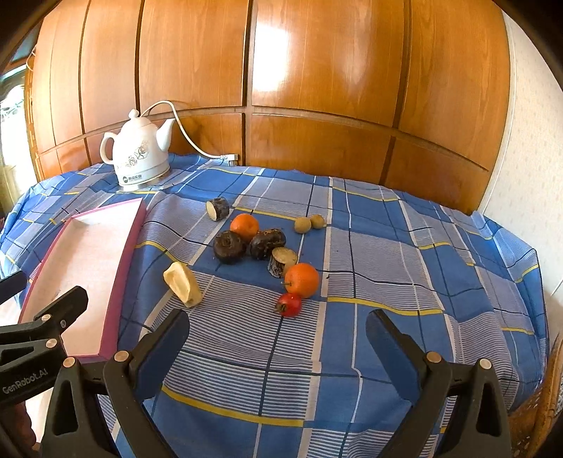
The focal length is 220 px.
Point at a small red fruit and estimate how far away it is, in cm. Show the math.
Pixel: (289, 305)
Opposite edges: (276, 303), (301, 306)
Apparent size = √((301 - 276)² + (306 - 303)²) = 25 px
Physical size ≈ 2.6 cm
Depth = focal length × physical size / apparent size = 220 × 2.6 / 25 = 22.9 cm
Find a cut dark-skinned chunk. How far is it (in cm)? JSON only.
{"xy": [282, 261], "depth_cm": 25.6}
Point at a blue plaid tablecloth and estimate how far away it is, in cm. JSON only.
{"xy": [405, 247], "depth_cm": 33.1}
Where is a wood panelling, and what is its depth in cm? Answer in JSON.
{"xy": [317, 70], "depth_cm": 38.4}
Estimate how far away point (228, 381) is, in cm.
15.6
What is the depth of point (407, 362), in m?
0.061
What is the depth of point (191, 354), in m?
0.173
